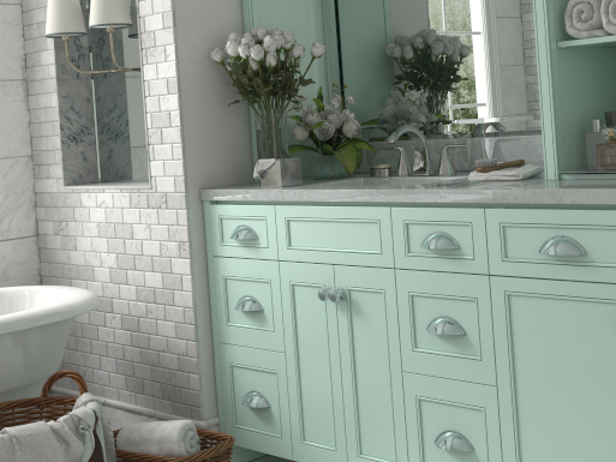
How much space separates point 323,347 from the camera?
3965 mm

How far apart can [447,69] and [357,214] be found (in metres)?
0.89

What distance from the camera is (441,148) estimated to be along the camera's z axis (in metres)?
4.34

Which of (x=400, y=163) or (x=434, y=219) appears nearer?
(x=434, y=219)

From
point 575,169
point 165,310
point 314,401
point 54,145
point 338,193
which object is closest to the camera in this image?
point 575,169

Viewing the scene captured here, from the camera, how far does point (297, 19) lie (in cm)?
464

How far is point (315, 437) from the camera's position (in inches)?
160

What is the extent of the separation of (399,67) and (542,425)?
177cm

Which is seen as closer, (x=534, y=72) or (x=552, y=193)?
(x=552, y=193)

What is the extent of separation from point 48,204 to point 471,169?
2091 millimetres

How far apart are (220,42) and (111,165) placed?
37.7 inches

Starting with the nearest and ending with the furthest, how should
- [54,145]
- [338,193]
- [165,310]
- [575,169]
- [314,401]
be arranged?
[575,169] < [338,193] < [314,401] < [165,310] < [54,145]

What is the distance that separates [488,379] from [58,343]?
1.76 meters

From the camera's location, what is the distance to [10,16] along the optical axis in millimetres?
5098

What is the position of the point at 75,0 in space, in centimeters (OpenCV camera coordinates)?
(-104, -103, 475)

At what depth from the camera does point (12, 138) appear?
5138 millimetres

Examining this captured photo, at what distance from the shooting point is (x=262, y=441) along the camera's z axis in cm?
429

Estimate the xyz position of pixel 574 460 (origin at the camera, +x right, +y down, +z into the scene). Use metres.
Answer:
(0.79, 0.68, 3.21)

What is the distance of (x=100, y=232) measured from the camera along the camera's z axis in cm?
484

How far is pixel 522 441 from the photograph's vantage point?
3.34m

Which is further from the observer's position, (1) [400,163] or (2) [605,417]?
(1) [400,163]

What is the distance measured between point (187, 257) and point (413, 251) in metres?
1.16

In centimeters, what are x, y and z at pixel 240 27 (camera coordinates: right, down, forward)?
(-29, -87, 450)
